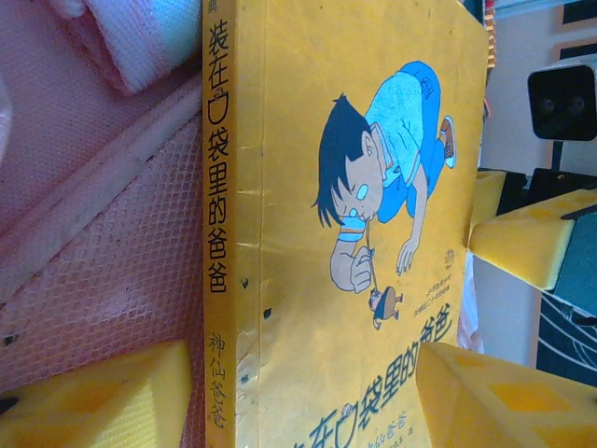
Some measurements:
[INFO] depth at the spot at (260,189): 3.2 in
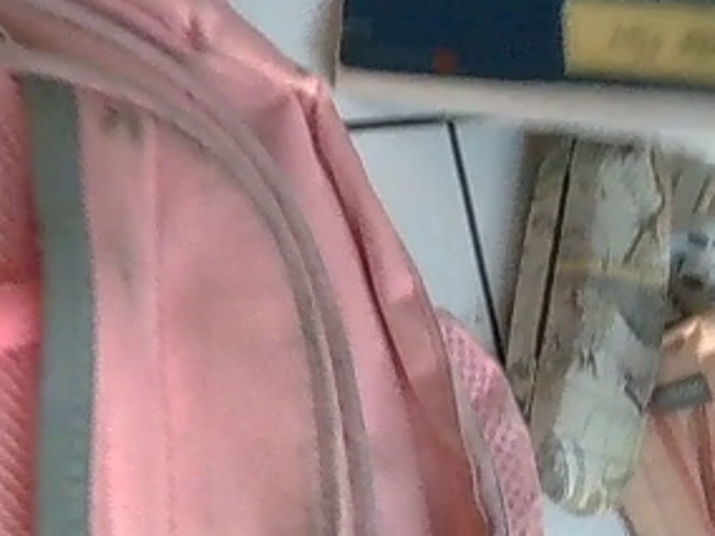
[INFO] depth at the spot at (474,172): 15.2 in
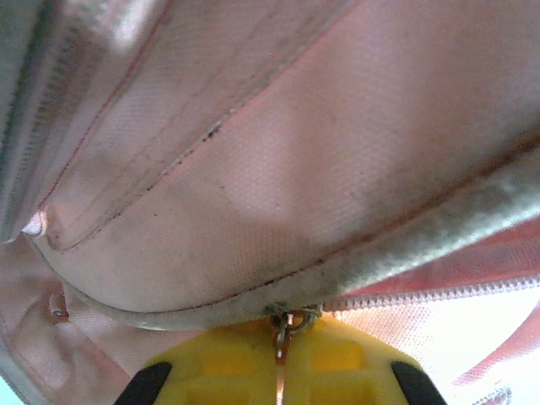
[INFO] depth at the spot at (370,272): 2.4 in
